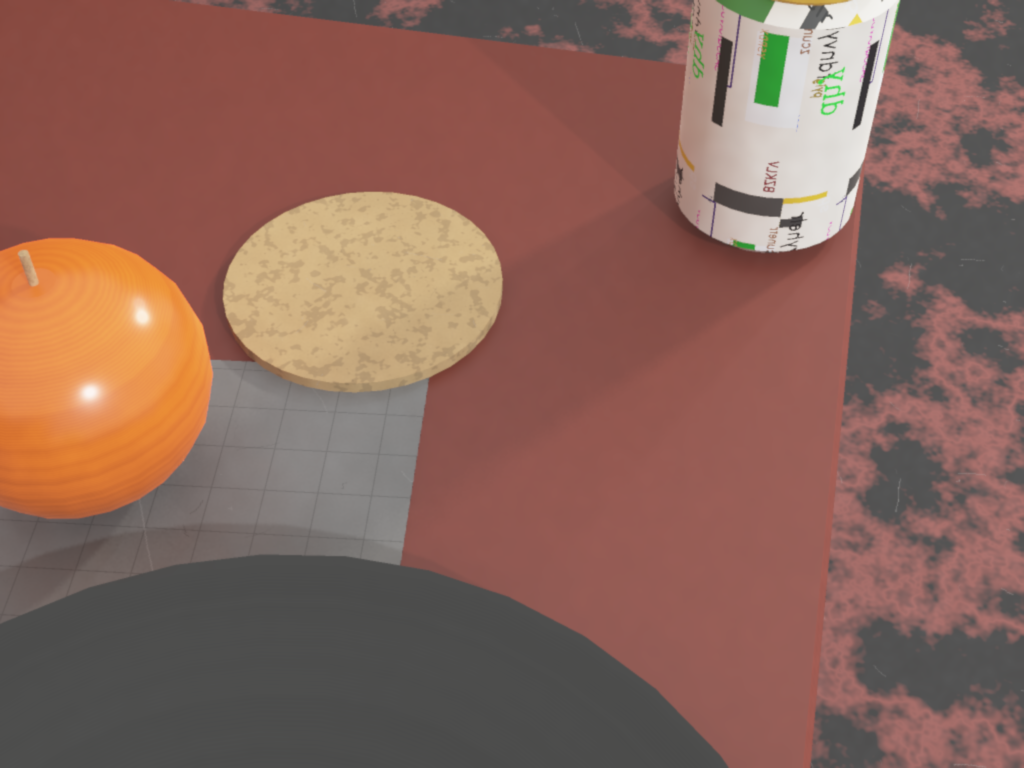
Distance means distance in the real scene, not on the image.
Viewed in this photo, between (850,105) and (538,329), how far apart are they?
118mm

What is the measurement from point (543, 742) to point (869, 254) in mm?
1223

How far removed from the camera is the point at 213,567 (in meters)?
0.35

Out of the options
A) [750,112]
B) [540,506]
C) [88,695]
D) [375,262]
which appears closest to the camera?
[88,695]

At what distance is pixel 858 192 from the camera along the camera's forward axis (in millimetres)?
488

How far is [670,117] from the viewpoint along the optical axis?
51.7cm

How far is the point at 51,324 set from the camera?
34.6 cm

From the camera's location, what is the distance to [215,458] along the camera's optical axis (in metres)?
0.41

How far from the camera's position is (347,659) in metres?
0.34

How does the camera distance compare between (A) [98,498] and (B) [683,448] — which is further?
(B) [683,448]

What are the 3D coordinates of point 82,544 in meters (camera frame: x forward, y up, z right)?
(0.385, -0.045, -0.119)

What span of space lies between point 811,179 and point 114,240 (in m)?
0.23

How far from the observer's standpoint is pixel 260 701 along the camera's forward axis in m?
0.34

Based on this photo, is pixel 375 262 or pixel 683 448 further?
pixel 375 262

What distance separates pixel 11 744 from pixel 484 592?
0.12 m

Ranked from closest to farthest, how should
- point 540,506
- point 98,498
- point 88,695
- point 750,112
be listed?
point 88,695 → point 98,498 → point 540,506 → point 750,112

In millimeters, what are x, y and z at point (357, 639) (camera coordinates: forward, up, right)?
(345, -64, -38)

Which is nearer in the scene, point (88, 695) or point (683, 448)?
point (88, 695)

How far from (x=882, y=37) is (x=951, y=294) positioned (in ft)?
3.53

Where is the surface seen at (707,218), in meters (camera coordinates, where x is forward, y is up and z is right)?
(0.459, 0.055, 0.065)

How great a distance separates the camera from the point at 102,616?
34.4 centimetres

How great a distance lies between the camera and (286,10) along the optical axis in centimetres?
179.6

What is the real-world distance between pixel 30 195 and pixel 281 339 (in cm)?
12.4
